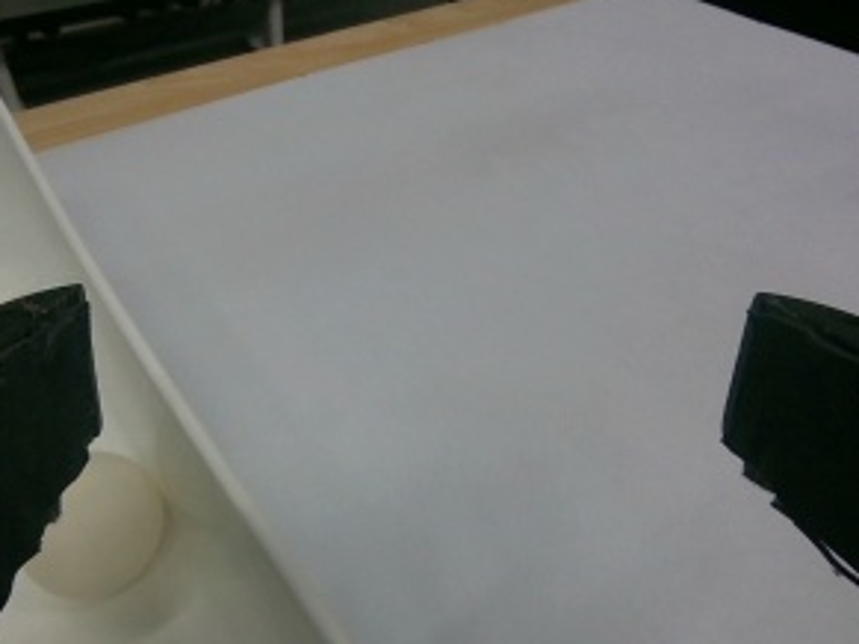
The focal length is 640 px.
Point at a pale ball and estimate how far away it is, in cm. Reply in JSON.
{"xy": [101, 527], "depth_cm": 18.5}
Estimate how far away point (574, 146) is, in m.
0.397
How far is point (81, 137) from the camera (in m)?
0.426
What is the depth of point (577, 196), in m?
0.356
